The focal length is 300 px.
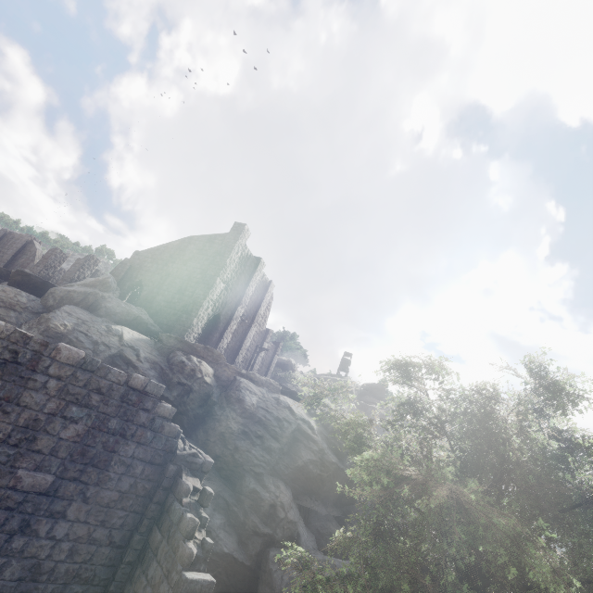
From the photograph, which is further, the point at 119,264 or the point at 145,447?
the point at 119,264

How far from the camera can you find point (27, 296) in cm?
1745

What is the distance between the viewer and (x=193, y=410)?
16641mm

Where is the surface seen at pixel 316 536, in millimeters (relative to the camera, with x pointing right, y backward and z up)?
(1114, -16578, -13392)

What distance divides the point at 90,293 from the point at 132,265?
10183 millimetres

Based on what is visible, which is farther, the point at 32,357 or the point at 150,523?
the point at 150,523

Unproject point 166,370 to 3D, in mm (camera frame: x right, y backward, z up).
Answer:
(-7512, -17109, -4251)

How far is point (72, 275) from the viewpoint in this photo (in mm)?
28516

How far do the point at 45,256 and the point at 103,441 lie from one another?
31.7 m

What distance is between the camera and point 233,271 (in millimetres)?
27969

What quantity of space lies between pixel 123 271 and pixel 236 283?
409 inches

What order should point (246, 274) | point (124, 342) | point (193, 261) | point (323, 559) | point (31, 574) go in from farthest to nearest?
1. point (246, 274)
2. point (193, 261)
3. point (124, 342)
4. point (323, 559)
5. point (31, 574)

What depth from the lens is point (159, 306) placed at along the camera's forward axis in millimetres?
25125

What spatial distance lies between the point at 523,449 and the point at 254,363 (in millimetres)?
31045

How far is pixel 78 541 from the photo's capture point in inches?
303

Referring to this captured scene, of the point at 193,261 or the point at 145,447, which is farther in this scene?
the point at 193,261

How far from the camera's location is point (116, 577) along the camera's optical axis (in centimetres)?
787

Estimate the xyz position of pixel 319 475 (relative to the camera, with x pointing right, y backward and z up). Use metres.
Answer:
(1.29, -16.91, -10.22)

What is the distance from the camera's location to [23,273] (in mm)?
19312

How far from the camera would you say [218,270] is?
25578 millimetres

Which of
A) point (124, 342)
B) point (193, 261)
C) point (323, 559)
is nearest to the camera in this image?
point (323, 559)

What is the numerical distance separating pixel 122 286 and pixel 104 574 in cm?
2346

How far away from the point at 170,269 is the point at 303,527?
22.2 m
